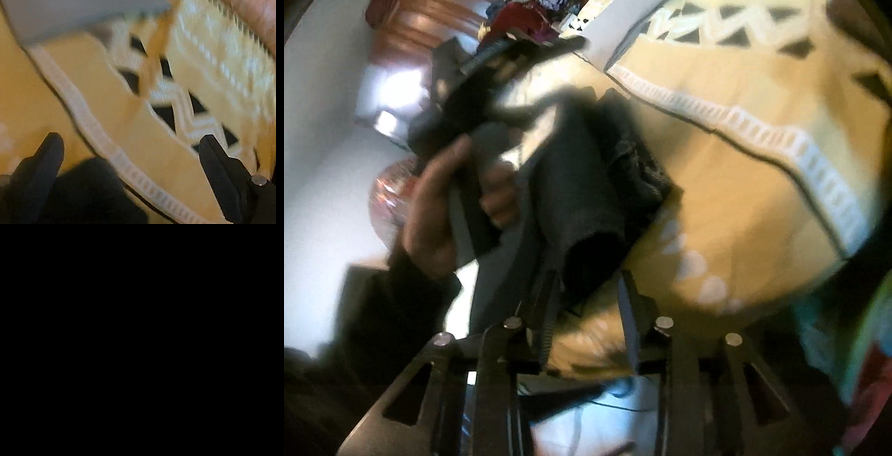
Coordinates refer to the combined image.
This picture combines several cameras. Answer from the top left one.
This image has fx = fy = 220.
- Which is closer to the camera if you compare point (187, 208) and point (254, 16)?
- point (187, 208)
- Which is closer to the camera if you compare point (56, 125) and point (177, 63)?
- point (56, 125)
- Which is closer to the camera if you compare point (168, 7) and point (98, 134)?
- point (98, 134)
- If I'm looking through this camera, how far away is point (207, 123)? No need to be exact.
- 32 cm
- Please determine how far apart point (56, 125) and point (98, 134) are. No need to be exact.
- 5 cm
